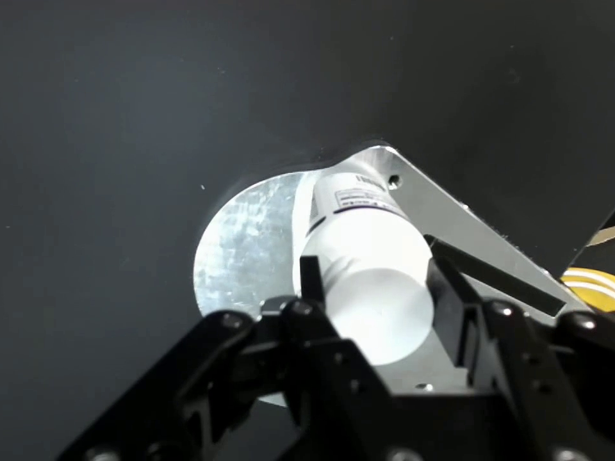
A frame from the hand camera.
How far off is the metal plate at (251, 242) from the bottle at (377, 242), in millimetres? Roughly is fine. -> About 120 mm
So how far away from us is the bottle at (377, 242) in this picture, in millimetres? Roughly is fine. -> About 169 mm
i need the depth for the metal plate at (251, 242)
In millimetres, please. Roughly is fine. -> About 274 mm
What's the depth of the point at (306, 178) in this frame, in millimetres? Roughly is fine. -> About 260 mm
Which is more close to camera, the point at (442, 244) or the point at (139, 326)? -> The point at (442, 244)
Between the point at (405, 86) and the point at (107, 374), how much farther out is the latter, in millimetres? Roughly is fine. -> About 79 mm
